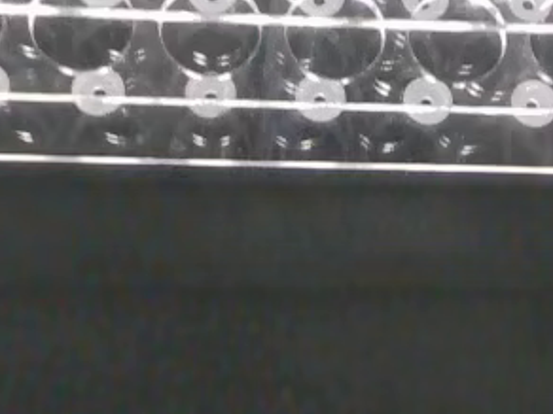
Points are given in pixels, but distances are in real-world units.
Please estimate how far the spot at (59, 76) lies from the spot at (247, 318). Spell it out.
=> six centimetres
What's the range from the camera to the spot at (247, 318)? Spell it out.
=> twenty-four centimetres
How far does the camera sit from the spot at (372, 237)? Spell it out.
=> twenty-five centimetres
